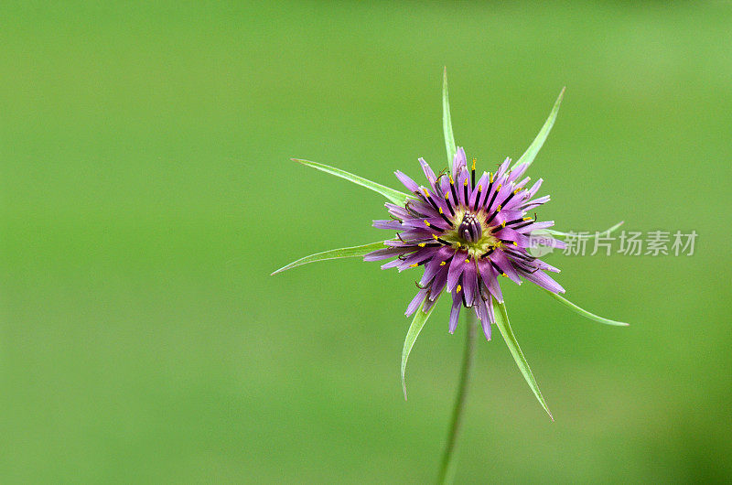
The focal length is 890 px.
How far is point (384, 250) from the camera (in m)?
0.178
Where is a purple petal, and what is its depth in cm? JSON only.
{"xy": [543, 281], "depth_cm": 17.6}
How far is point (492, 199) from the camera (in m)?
0.181
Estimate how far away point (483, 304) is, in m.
0.177
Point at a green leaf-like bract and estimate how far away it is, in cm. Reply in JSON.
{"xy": [360, 181], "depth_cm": 17.5}
